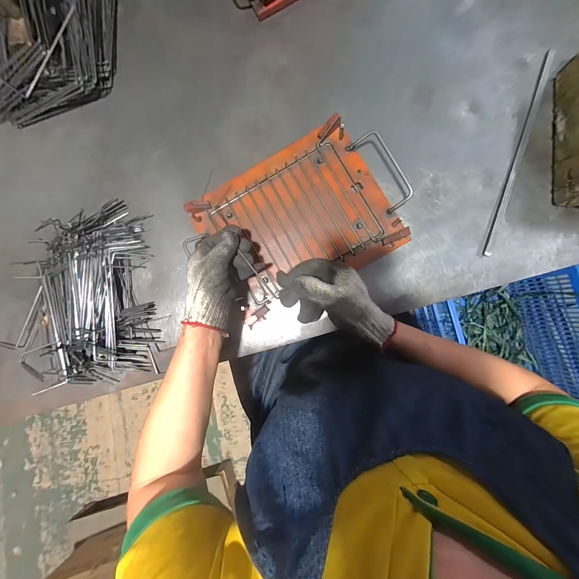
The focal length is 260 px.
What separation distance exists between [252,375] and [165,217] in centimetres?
35.7

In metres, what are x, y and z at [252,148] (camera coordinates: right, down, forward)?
(-0.068, -0.261, 0.476)

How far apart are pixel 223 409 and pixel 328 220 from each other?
1041mm

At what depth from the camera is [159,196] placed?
479mm

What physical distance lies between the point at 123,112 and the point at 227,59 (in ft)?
0.734

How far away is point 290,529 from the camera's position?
0.184 m

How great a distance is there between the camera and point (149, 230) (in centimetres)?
47.9

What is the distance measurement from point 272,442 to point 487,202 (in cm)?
48.4

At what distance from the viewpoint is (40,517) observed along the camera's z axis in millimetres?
1223

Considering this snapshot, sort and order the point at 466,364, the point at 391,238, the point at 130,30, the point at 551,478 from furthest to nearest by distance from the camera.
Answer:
the point at 130,30 → the point at 391,238 → the point at 466,364 → the point at 551,478

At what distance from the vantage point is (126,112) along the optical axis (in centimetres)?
49.8

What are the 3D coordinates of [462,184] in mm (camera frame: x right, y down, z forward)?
(289, -176, 431)

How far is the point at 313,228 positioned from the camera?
44.2 centimetres

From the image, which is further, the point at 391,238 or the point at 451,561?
the point at 391,238

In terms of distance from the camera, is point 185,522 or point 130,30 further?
point 130,30

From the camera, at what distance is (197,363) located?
321 mm

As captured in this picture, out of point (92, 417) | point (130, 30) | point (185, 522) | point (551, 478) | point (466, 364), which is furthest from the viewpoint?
point (92, 417)

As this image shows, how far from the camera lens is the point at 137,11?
20.45 inches

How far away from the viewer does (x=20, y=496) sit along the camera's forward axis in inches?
48.75

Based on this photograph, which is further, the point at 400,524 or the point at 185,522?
the point at 185,522

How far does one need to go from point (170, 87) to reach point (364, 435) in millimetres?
656

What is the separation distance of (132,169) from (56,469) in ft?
4.975

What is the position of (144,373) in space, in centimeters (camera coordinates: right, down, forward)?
(-26.5, 15.3, 47.1)
